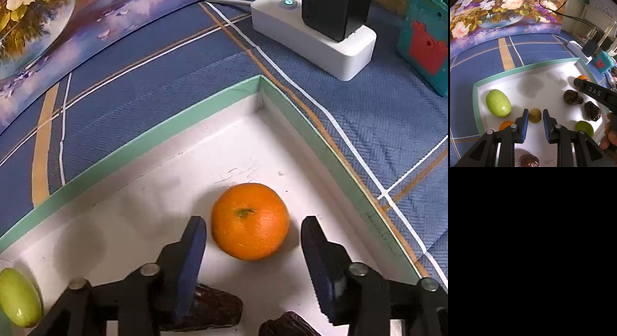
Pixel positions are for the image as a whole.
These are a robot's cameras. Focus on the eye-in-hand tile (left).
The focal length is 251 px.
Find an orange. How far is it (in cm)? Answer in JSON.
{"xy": [251, 221], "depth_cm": 10.8}
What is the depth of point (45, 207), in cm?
13.3
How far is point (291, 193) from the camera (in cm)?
14.3
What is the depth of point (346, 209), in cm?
12.8
